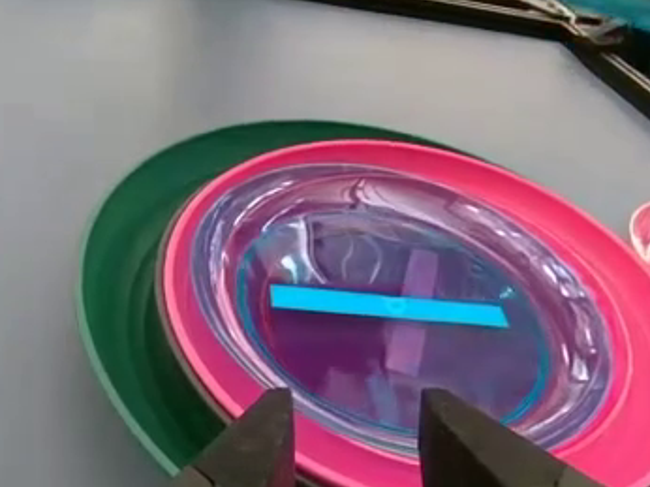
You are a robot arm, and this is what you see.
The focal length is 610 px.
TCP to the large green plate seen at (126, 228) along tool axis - 127 millimetres
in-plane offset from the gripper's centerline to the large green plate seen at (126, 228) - 78 millimetres to the left, 9 millimetres up
